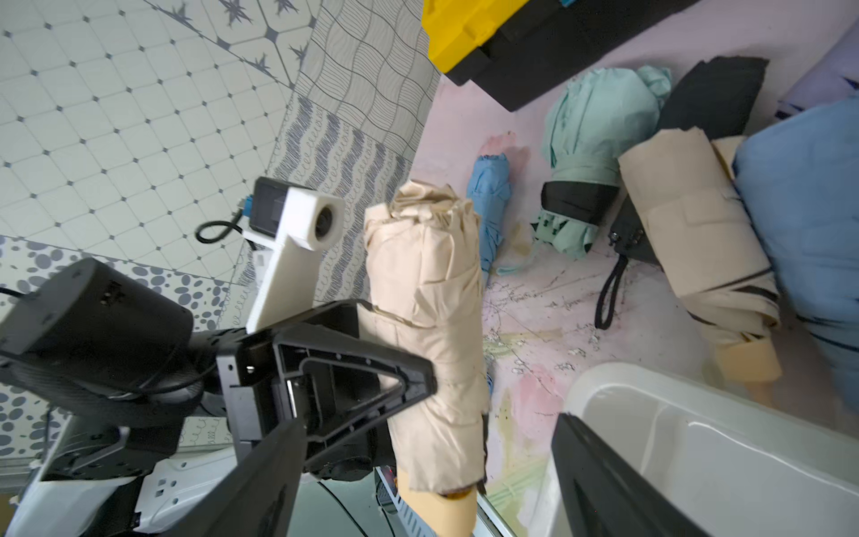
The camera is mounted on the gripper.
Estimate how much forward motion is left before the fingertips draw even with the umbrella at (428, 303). 2 in
